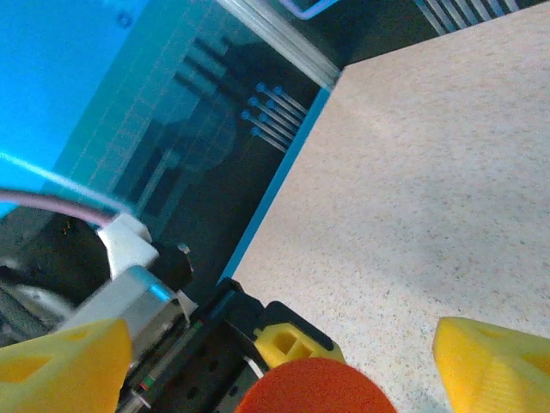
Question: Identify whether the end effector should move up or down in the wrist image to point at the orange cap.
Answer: Down

